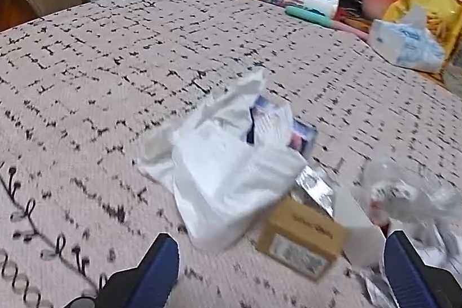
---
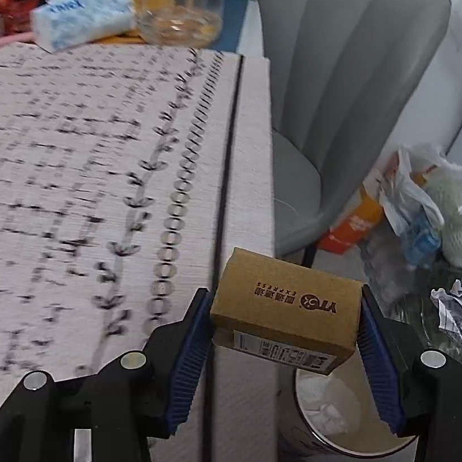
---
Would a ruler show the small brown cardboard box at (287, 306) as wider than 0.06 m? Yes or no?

No.

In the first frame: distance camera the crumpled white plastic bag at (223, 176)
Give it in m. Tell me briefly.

0.187 m from the camera.

